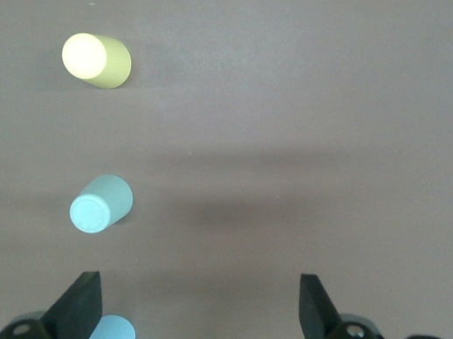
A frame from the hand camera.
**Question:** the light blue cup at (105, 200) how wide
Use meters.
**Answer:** About 0.066 meters, judging by the image.

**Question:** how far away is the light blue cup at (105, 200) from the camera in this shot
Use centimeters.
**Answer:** About 45.9 centimeters from the camera.

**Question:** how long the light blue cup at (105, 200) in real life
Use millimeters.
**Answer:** Around 97 millimeters, longest side.

